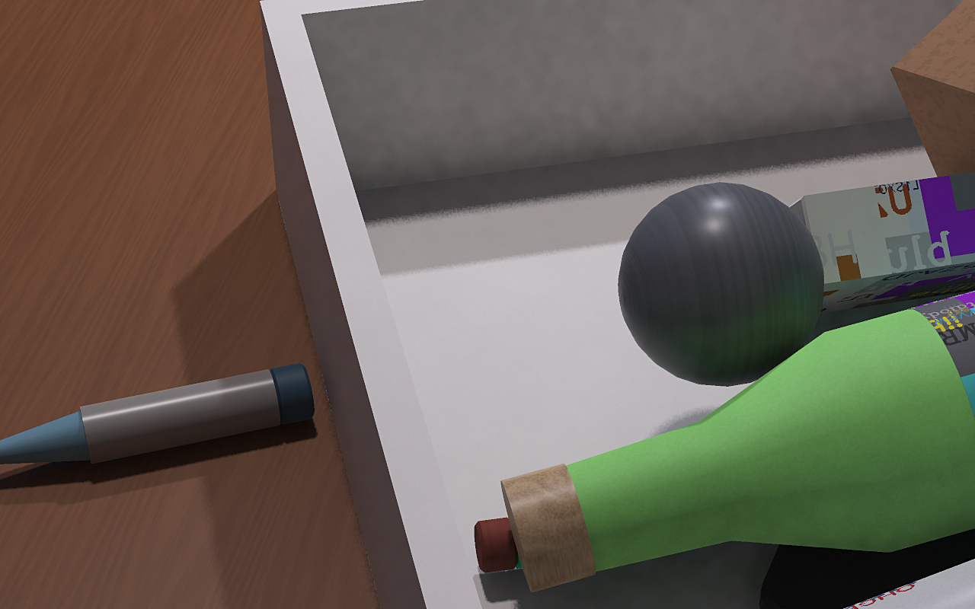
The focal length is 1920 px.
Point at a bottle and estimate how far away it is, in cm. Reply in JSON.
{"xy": [781, 459], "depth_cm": 48.1}
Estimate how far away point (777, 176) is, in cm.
67.2
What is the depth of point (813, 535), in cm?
48.9
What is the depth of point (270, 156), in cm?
68.8
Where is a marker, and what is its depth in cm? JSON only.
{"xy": [167, 419], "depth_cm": 55.7}
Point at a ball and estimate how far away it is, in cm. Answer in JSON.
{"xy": [720, 284], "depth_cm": 50.5}
